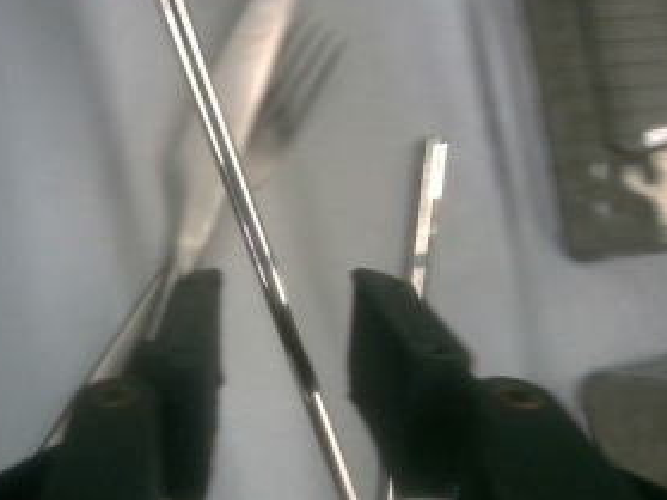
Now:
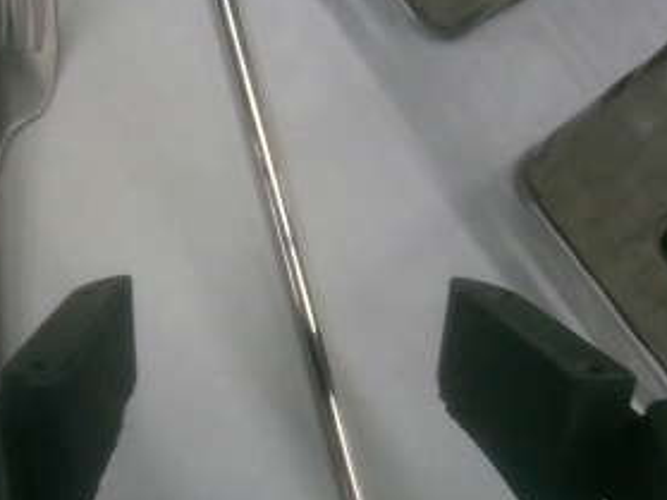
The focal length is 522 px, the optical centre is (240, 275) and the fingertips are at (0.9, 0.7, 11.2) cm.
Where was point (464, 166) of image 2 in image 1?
[546, 364]
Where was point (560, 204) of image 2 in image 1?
[603, 427]
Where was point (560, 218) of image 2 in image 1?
[596, 435]
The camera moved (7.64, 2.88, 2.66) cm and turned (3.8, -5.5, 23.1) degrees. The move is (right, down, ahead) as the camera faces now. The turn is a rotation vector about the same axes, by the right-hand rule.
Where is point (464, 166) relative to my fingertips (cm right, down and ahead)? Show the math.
Match in image 1: (546, 364)
Lens distortion: small
Corrected for the turn = (546, 364) rotated by (-3.8, 5.5, -23.1) degrees = (637, 258)
Shift in x = 637 − 464 = 173 px
Pixels from centre = 637 − 240 = 397 px
Depth = (focal length × move right − pixels from centre × move ahead) / shift = (522 × 7.64 − 397 × 2.66) / 173 = (3988.08 − 1056.02) / 173 = 2932.06 / 173 = 16.9 cm
Right of the camera = (x − centre x) × depth / focal length = (464 − 240) × 16.9 / 522 = 7.3 cm
Down from the camera = (y − centre y) × depth / focal length = (166 − 275) × 16.9 / 522 = -3.5 cm
Offset = (right, down, depth) − fingertips = (7.3, -3.5, 16.9) − (0.9, 0.7, 11.2) = (6.4, -4.2, 5.7) cm
Between the fingers? no
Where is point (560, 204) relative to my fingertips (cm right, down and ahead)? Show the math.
Match in image 1: (603, 427)
Lens distortion: small
Corrected for the turn = (603, 427) rotated by (-3.8, 5.5, -23.1) degrees = (729, 297)
Shift in x = 729 − 560 = 169 px
Pixels from centre = 729 − 240 = 489 px
Depth = (focal length × move right − pixels from centre × move ahead) / shift = (522 × 7.64 − 489 × 2.66) / 169 = (3988.08 − 1300.74) / 169 = 2687.34 / 169 = 15.9 cm
Right of the camera = (x − centre x) × depth / focal length = (560 − 240) × 15.9 / 522 = 9.7 cm
Down from the camera = (y − centre y) × depth / focal length = (204 − 275) × 15.9 / 522 = -2.2 cm
Offset = (right, down, depth) − fingertips = (9.7, -2.2, 15.9) − (0.9, 0.7, 11.2) = (8.8, -2.9, 4.7) cm
Between the fingers? no
